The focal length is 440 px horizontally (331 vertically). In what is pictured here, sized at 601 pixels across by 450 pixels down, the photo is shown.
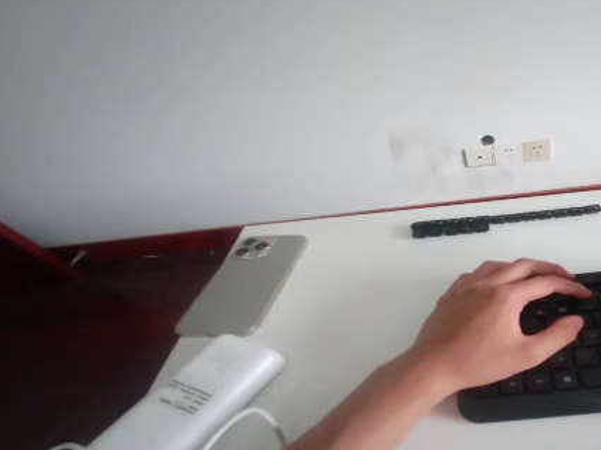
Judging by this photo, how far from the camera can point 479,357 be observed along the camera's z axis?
0.867ft

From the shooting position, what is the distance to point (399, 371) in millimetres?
281

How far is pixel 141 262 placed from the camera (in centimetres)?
214.4

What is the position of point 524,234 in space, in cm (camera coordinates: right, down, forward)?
(22.3, 1.1, 40.7)

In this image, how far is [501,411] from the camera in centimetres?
26.8

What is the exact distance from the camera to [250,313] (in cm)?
46.6

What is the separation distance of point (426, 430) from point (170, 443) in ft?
0.567

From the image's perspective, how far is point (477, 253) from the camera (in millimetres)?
413

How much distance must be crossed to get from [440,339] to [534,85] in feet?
3.741

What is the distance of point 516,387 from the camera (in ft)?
0.884

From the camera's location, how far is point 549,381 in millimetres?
260

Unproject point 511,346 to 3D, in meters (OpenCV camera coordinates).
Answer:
(0.134, 0.107, 0.260)

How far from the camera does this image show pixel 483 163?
1.249m

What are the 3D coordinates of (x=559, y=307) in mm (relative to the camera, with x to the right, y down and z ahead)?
(205, 90, 311)

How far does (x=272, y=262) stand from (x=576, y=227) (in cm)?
32.8
